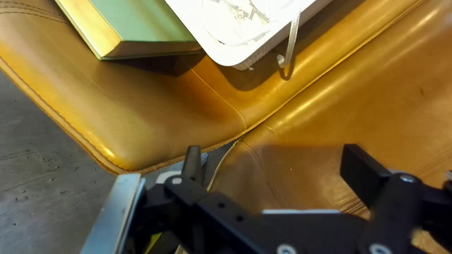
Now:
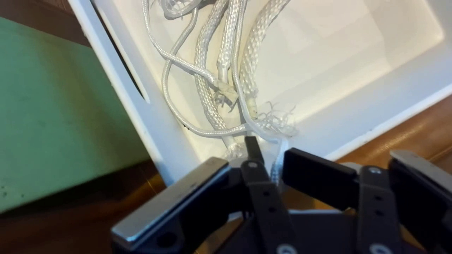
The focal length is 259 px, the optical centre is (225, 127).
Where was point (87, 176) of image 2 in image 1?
[155, 42]
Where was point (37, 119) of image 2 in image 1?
[127, 15]
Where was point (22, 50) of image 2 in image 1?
out of view
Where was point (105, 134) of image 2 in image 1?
[159, 28]
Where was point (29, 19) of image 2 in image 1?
out of view
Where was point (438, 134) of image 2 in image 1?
out of view
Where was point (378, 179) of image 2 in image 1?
on the gripper
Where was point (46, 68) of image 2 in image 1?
out of view
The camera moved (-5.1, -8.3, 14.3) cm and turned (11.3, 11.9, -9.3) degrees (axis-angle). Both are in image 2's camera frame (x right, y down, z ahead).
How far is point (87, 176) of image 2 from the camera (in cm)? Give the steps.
Match in image 1: (155, 42)
Lens distortion: small
Without the rotation = (155, 42) rotated by (-11.3, -11.9, 9.3) degrees = (110, 77)
Shift in y = 77 − 176 = -99 px
Pixels from centre = 77 − 127 = -50 px
Depth = (focal length × move down − pixels from centre × move ahead) / shift = (259 × (-8.3) − (-50) × 14.3) / (-99) = (-2149.7 − (-715)) / (-99) = -1434.7 / (-99) = 14.5 cm
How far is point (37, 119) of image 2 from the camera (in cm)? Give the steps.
Match in image 1: (127, 15)
Lens distortion: small
Without the rotation = (127, 15) rotated by (-11.3, -11.9, 9.3) degrees = (86, 45)
Shift in y = 45 − 119 = -74 px
Pixels from centre = 45 − 127 = -82 px
Depth = (focal length × move down − pixels from centre × move ahead) / shift = (259 × (-8.3) − (-82) × 14.3) / (-74) = (-2149.7 − (-1172.6)) / (-74) = -977.1 / (-74) = 13.2 cm
